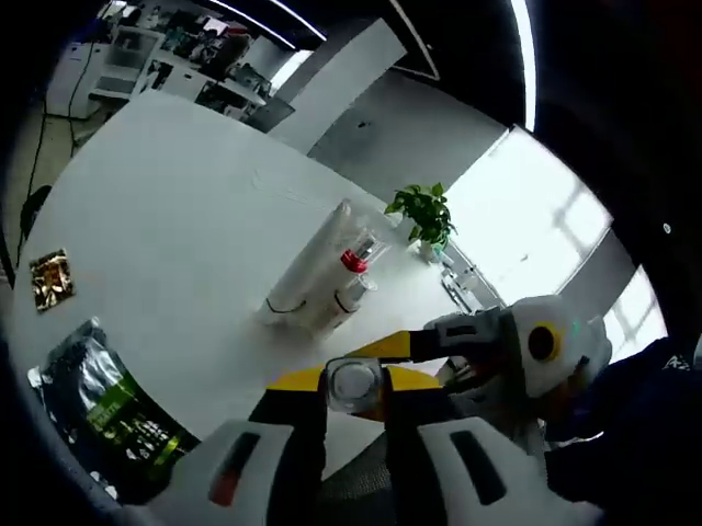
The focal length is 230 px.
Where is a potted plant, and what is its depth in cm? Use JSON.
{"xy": [420, 203], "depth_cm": 112.4}
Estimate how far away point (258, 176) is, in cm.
55.6
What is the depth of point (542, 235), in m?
1.865
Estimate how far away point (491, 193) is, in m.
2.226
